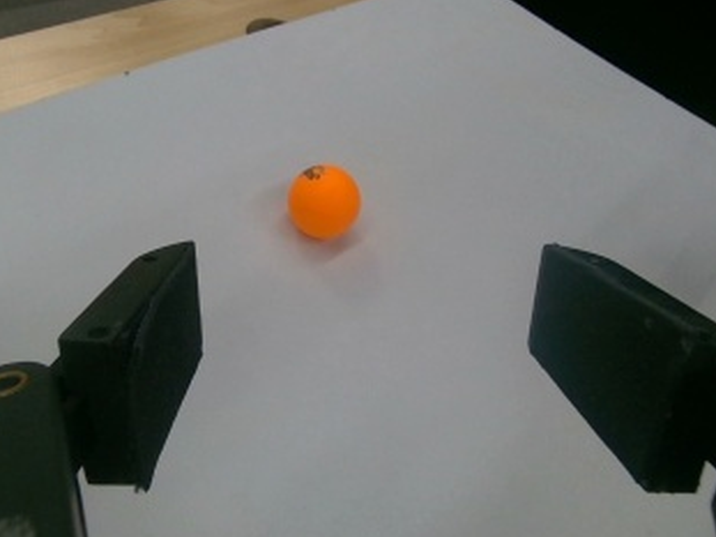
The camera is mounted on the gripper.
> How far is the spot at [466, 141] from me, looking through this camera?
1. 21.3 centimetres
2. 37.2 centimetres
2
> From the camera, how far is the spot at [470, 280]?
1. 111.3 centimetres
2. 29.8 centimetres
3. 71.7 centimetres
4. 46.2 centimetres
2
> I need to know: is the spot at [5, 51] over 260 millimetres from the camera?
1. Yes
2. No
1
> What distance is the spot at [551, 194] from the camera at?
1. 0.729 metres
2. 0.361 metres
2
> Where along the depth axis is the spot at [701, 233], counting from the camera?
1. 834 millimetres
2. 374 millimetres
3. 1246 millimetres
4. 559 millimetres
2
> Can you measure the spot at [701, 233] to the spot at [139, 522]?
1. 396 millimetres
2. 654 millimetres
1
